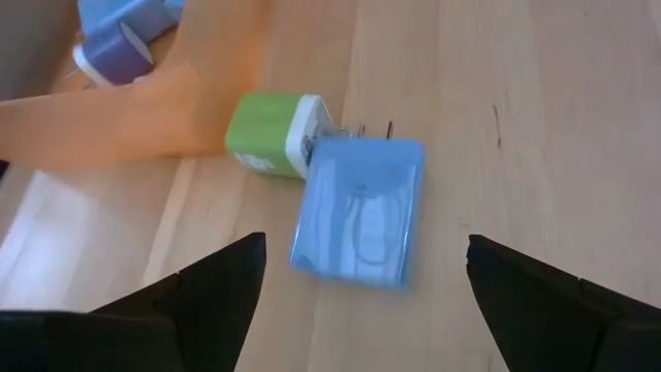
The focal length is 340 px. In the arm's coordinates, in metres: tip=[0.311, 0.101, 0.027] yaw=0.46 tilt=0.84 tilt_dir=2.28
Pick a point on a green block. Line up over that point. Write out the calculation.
Green block: pixel (271, 134)
Where the gripper would land: (369, 254)
Gap right in the picture ≈ -0.040 m
Gap up in the picture ≈ 0.053 m
Picture right, in the arm's axes = (cos(yaw), sin(yaw)) = (cos(0.46), sin(0.46)) = (0.896, 0.444)
Picture up, in the arm's axes = (-sin(yaw), cos(yaw)) = (-0.444, 0.896)
Move = gap right × picture right + gap up × picture up = -0.040 × (0.896, 0.444) + 0.053 × (-0.444, 0.896) = (-0.059, 0.030) m
Target = tip + move = (0.311, 0.101) + (-0.059, 0.030) = (0.252, 0.131) m
Distance to move = √((-0.059)² + 0.030²) = 0.066 m
Lined up already (within 0.02 m)? 0.066 ≥ 0.02, so no
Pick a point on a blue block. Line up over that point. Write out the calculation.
Blue block: pixel (359, 211)
Where the gripper would land: (369, 254)
Gap right in the picture ≈ -0.003 m
Gap up in the picture ≈ 0.016 m
Picture right, in the arm's axes = (cos(yaw), sin(yaw)) = (cos(0.46), sin(0.46)) = (0.896, 0.444)
Picture up, in the arm's axes = (-sin(yaw), cos(yaw)) = (-0.444, 0.896)
Move = gap right × picture right + gap up × picture up = -0.003 × (0.896, 0.444) + 0.016 × (-0.444, 0.896) = (-0.010, 0.013) m
Target = tip + move = (0.311, 0.101) + (-0.010, 0.013) = (0.301, 0.114) m
Distance to move = √((-0.010)² + 0.013²) = 0.016 m
Lined up already (within 0.02 m)? 0.016 < 0.02, so yes
